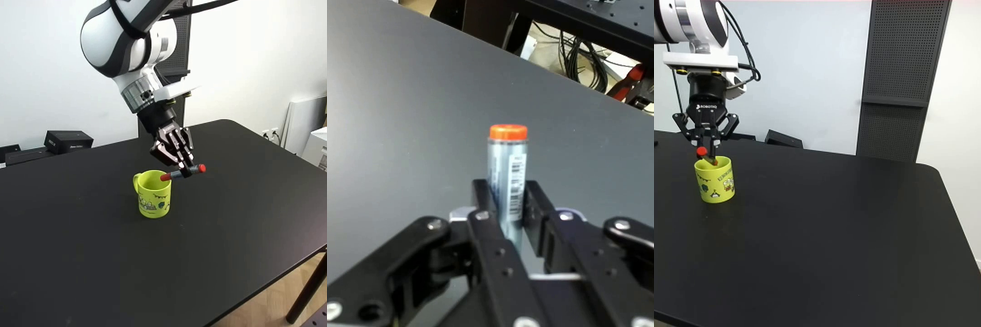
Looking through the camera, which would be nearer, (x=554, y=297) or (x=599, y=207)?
(x=554, y=297)

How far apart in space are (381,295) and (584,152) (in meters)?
0.312

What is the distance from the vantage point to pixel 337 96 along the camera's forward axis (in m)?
0.344

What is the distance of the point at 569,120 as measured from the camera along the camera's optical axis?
0.377 meters

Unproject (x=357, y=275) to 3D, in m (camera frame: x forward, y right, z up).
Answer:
(0.090, -0.038, -0.032)

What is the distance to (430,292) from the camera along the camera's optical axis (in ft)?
0.386

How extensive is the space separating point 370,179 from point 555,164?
0.619 feet

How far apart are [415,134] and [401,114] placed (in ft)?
0.092

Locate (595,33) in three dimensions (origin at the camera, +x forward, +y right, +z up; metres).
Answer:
(0.436, 0.128, 0.162)

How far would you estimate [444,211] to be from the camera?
31.9 cm

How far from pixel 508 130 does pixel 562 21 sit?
336 millimetres

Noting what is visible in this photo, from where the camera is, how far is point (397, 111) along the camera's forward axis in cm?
34.9

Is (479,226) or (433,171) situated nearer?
(479,226)

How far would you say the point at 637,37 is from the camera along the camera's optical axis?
42.3 cm

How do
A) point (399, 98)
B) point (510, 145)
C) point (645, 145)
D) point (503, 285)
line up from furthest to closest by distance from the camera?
point (645, 145) → point (399, 98) → point (510, 145) → point (503, 285)

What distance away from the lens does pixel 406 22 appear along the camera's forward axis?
392 millimetres

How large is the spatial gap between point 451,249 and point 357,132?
0.256 meters

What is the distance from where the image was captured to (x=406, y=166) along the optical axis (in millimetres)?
329

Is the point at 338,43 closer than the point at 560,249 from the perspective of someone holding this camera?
No

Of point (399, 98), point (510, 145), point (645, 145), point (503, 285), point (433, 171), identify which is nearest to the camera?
point (503, 285)

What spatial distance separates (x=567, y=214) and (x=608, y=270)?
1.60 inches

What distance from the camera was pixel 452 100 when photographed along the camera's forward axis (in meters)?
0.364

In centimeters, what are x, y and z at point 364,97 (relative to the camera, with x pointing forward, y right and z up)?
(34.9, -13.7, 7.2)
